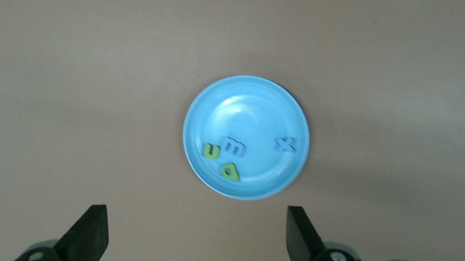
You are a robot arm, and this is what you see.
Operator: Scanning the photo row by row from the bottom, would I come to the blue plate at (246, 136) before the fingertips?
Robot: no
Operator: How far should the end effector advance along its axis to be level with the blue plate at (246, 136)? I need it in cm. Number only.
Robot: 34.3
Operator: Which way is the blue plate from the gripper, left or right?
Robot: right
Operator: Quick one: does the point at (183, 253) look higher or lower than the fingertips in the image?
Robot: lower
